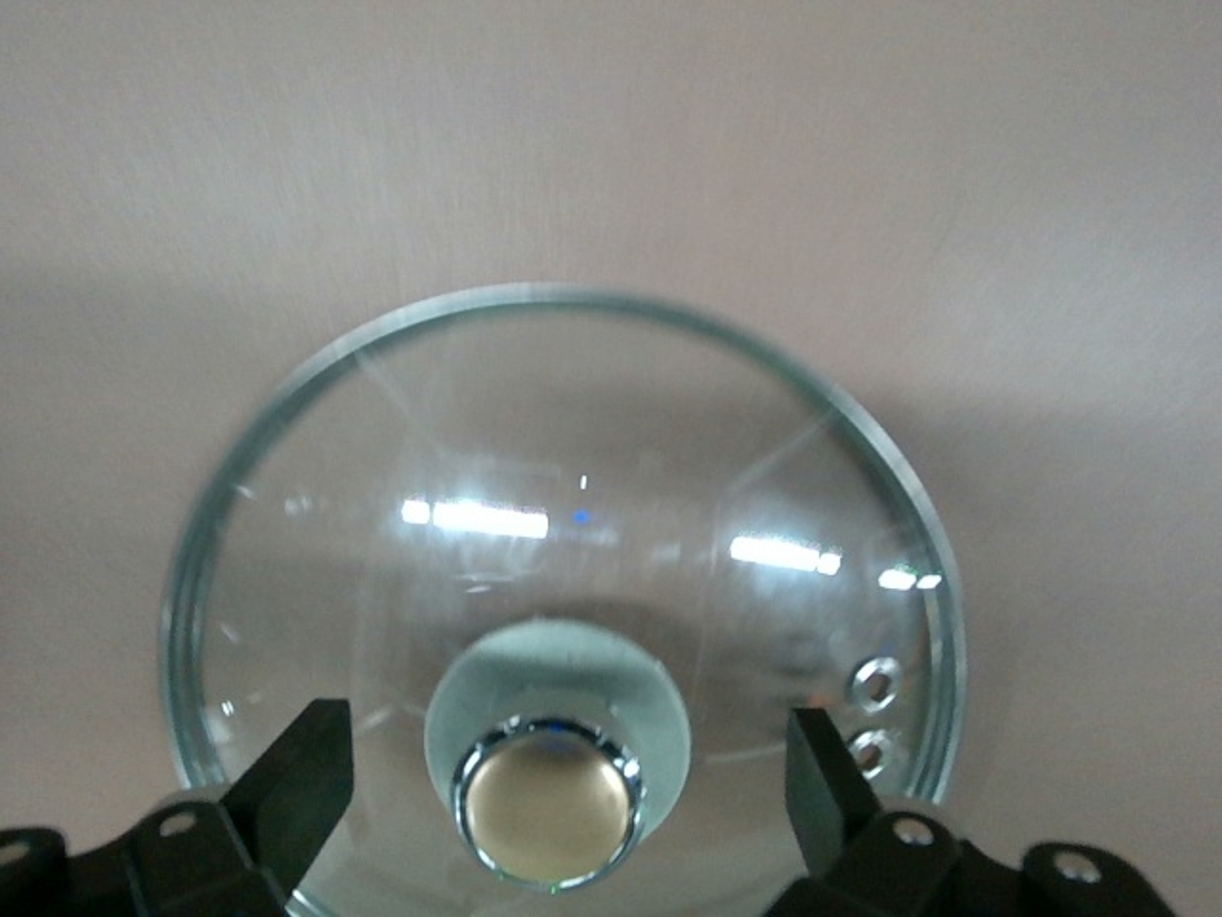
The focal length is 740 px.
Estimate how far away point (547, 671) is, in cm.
18.5
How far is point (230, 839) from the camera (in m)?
0.101
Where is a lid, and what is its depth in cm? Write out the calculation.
Position in the image: (503, 459)
Endpoints: (167, 600), (957, 600)
Span in pixels = 957 - 167 = 790 px
Actual span ≈ 24.0 cm
Depth = focal length × actual span / span in pixels = 740 × 24.0 / 790 = 22.5 cm
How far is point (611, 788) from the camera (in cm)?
16.8
